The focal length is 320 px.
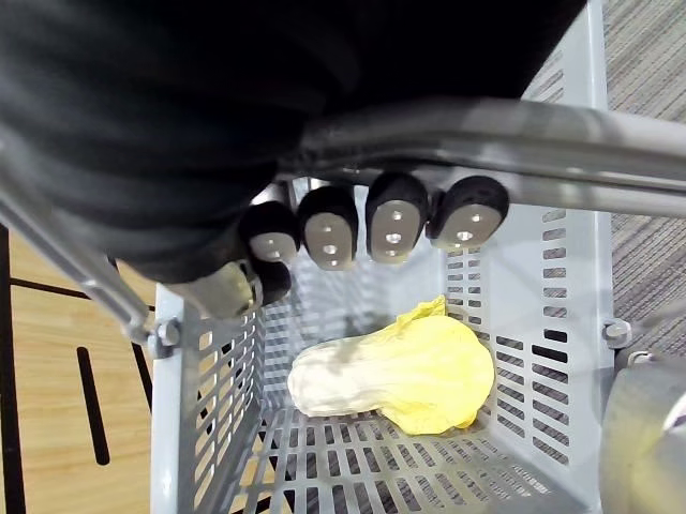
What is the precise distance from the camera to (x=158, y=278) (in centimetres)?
8.0

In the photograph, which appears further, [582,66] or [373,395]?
[373,395]

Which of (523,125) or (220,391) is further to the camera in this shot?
(220,391)

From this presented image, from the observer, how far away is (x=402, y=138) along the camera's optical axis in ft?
0.23

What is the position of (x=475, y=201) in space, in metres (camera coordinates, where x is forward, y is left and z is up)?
(0.078, -0.034, 0.016)

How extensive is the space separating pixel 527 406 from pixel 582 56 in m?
0.23

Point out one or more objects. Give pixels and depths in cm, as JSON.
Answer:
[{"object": "basket", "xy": [567, 311], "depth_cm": 19.7}]

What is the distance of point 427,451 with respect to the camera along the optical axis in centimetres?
25.3

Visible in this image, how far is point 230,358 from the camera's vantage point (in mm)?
243

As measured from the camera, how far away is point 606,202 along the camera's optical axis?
88mm

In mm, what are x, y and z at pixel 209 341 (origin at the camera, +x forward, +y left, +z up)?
(202, 78, -45)

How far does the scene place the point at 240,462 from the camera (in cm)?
24.2

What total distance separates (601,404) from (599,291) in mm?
58

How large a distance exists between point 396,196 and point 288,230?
0.100 ft

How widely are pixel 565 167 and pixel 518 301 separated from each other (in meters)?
0.19

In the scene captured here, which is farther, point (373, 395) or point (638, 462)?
point (373, 395)

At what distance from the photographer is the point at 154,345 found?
0.14m

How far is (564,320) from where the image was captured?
0.656 ft
